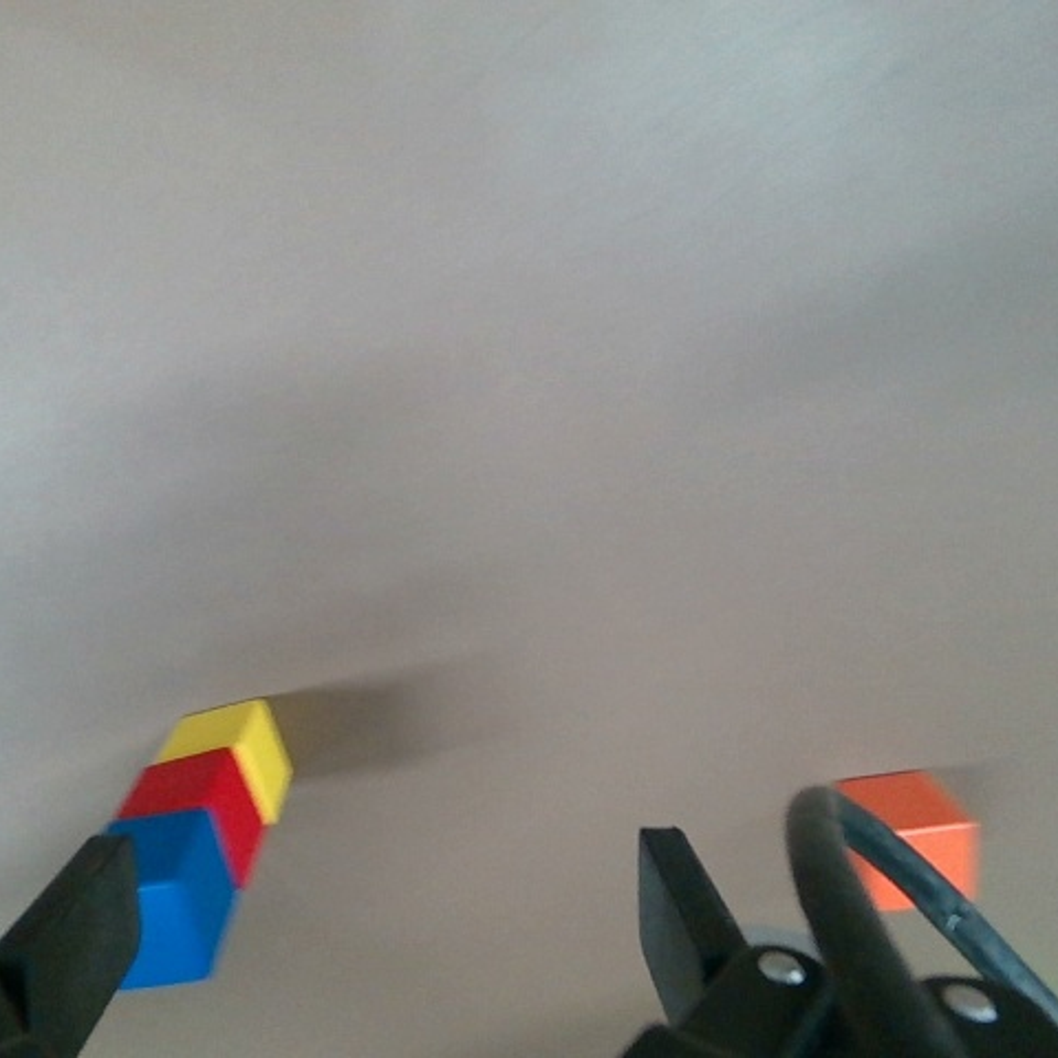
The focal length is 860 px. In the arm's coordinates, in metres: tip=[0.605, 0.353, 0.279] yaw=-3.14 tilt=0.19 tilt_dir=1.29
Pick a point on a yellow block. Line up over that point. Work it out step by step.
Yellow block: pixel (245, 728)
Going straight down, the gripper lands at: (445, 487)
Offset right in the image ≈ -0.102 m
Offset up in the image ≈ -0.119 m
Image right, in the arm's axes = (cos(yaw), sin(yaw)) = (cos(-3.14), sin(-3.14)) = (-1.000, -0.002)
Image up, in the arm's axes = (-sin(yaw), cos(yaw)) = (0.002, -1.000)
Move = offset right * image right + offset up * image up = -0.102 * (-1.000, -0.002) + (-0.119) * (0.002, -1.000) = (0.102, 0.119) m
New position = tip + move = (0.605, 0.353) + (0.102, 0.119) = (0.707, 0.472) m
Distance to move = sqrt(0.102^2 + 0.119^2) = 0.157 m
Lined up to begin with (within 0.02 m)? 0.157 >= 0.02, so no
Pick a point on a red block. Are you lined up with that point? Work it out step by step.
Red block: pixel (206, 781)
Going straight down, the gripper lands at: (445, 487)
Offset right in the image ≈ -0.108 m
Offset up in the image ≈ -0.119 m
Image right, in the arm's axes = (cos(yaw), sin(yaw)) = (cos(-3.14), sin(-3.14)) = (-1.000, -0.002)
Image up, in the arm's axes = (-sin(yaw), cos(yaw)) = (0.002, -1.000)
Move = offset right * image right + offset up * image up = -0.108 * (-1.000, -0.002) + (-0.119) * (0.002, -1.000) = (0.108, 0.119) m
New position = tip + move = (0.605, 0.353) + (0.108, 0.119) = (0.713, 0.472) m
Distance to move = sqrt(0.108^2 + 0.119^2) = 0.161 m
Lined up (within 0.02 m)? 0.161 >= 0.02, so no
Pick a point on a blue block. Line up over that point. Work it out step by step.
Blue block: pixel (186, 887)
Going straight down, the gripper lands at: (445, 487)
Offset right in the image ≈ -0.097 m
Offset up in the image ≈ -0.125 m
Image right, in the arm's axes = (cos(yaw), sin(yaw)) = (cos(-3.14), sin(-3.14)) = (-1.000, -0.002)
Image up, in the arm's axes = (-sin(yaw), cos(yaw)) = (0.002, -1.000)
Move = offset right * image right + offset up * image up = -0.097 * (-1.000, -0.002) + (-0.125) * (0.002, -1.000) = (0.097, 0.125) m
New position = tip + move = (0.605, 0.353) + (0.097, 0.125) = (0.702, 0.478) m
Distance to move = sqrt(0.097^2 + 0.125^2) = 0.158 m
Lined up to begin with (within 0.02 m)? 0.158 >= 0.02, so no
